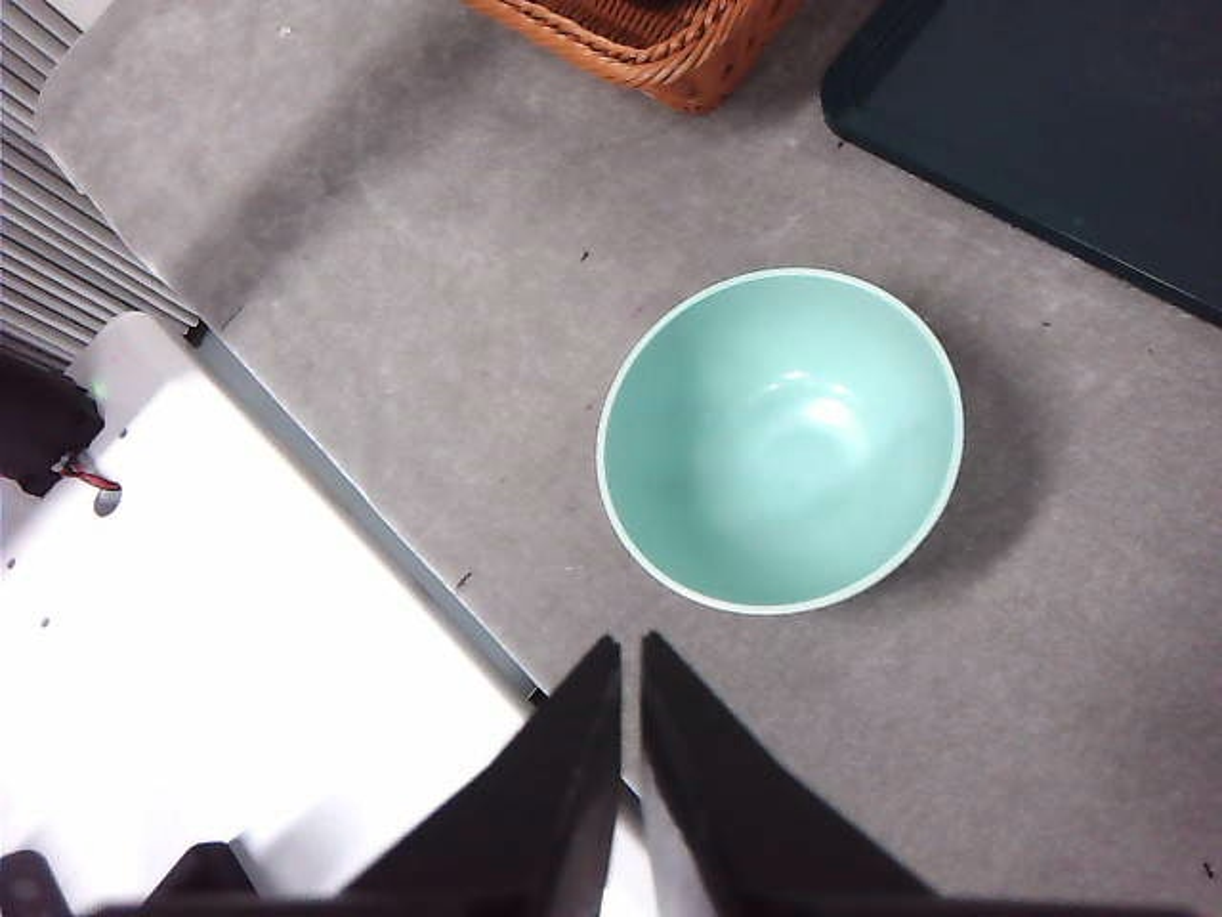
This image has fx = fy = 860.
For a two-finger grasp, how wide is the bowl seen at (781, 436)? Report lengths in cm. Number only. 12.3
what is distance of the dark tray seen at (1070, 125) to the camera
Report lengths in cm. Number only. 33.2
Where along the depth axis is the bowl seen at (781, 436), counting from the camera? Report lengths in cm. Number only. 33.4
